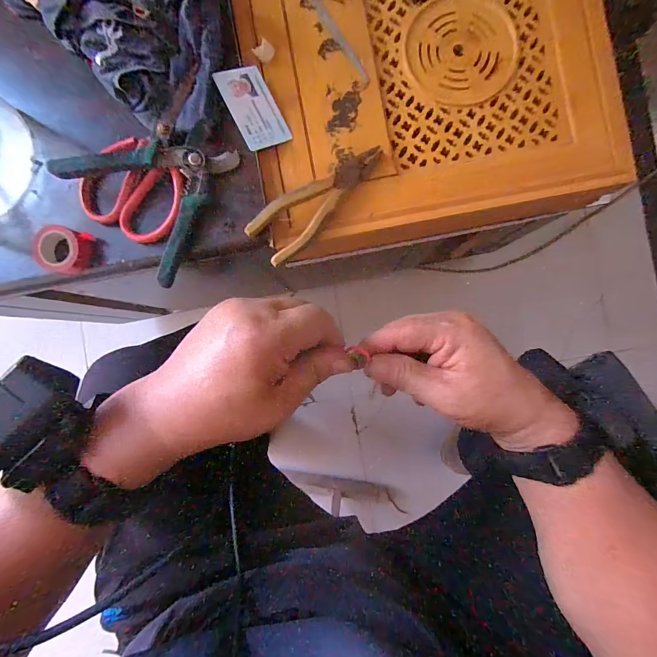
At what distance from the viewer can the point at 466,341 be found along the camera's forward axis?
0.727ft

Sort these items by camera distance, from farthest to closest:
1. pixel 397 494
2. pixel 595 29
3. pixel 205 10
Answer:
pixel 397 494
pixel 595 29
pixel 205 10

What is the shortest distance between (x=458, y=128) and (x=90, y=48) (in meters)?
0.395

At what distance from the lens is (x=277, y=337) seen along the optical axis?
188 millimetres

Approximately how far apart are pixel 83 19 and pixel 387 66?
316mm

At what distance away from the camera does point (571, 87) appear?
380 mm

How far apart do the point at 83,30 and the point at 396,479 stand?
0.847 meters

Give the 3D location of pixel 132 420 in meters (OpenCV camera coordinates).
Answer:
(-0.109, 0.052, 0.185)

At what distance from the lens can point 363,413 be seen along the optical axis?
0.756 m

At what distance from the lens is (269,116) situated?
0.374 meters

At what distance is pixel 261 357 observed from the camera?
0.183 metres

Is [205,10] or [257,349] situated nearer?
[257,349]

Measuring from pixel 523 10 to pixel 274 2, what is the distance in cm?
28.8

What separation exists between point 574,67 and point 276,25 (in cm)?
34.4

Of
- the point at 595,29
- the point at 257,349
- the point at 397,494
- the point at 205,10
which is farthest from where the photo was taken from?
the point at 397,494

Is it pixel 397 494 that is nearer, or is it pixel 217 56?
pixel 217 56

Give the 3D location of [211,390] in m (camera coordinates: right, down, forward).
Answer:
(-0.064, 0.035, 0.180)

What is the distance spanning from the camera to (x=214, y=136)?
0.359 m

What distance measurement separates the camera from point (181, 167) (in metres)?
0.350

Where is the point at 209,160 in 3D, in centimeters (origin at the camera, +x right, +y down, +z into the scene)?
(-12.5, -17.7, 35.5)

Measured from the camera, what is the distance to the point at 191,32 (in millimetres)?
346

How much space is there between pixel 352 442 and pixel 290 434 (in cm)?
14.3

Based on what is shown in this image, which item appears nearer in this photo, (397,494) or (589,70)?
(589,70)
